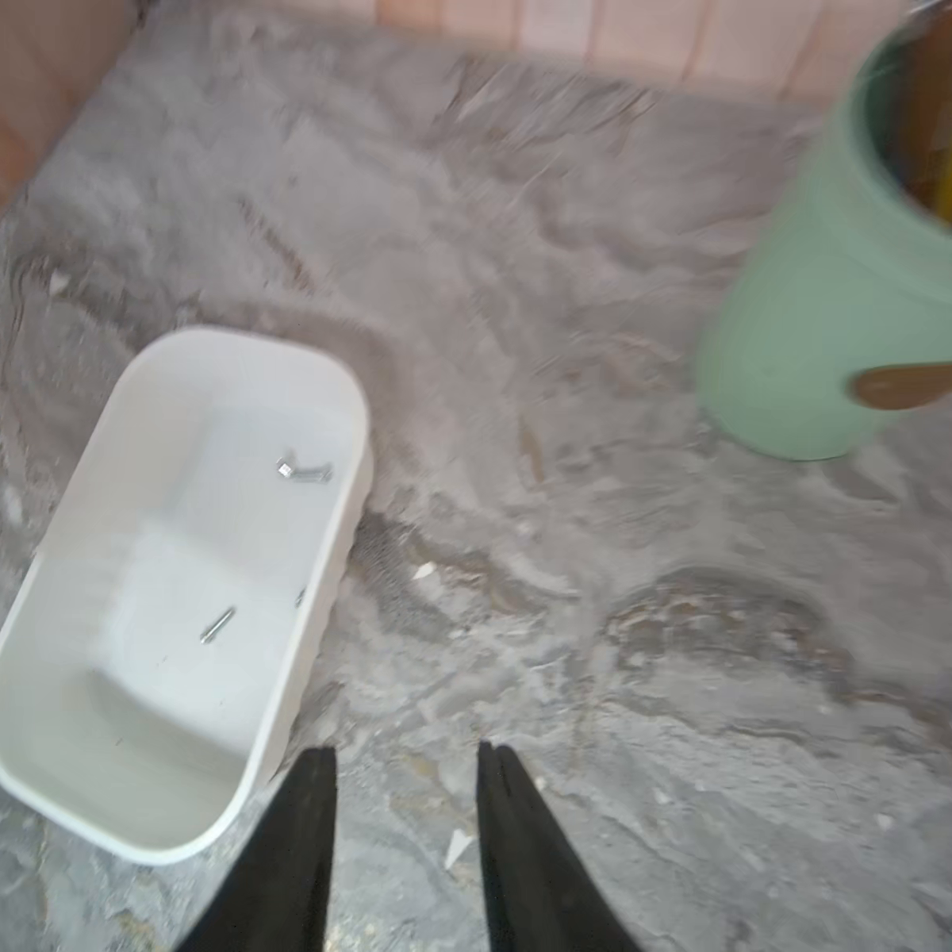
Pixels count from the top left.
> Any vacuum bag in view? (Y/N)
N.
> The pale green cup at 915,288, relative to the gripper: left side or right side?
Right.
